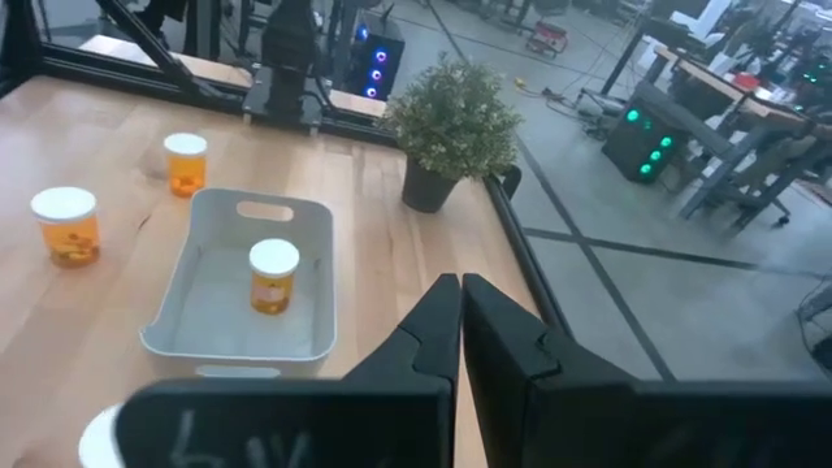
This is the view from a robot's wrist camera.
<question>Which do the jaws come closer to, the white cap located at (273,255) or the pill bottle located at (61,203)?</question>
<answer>The white cap</answer>
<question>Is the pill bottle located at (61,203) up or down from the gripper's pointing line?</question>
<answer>Down</answer>
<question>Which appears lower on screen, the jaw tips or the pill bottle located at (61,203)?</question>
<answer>The jaw tips</answer>
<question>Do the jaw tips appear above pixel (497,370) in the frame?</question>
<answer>Yes</answer>
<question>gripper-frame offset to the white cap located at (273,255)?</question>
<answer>Left 14.4 cm; down 10.4 cm; forward 26.7 cm</answer>
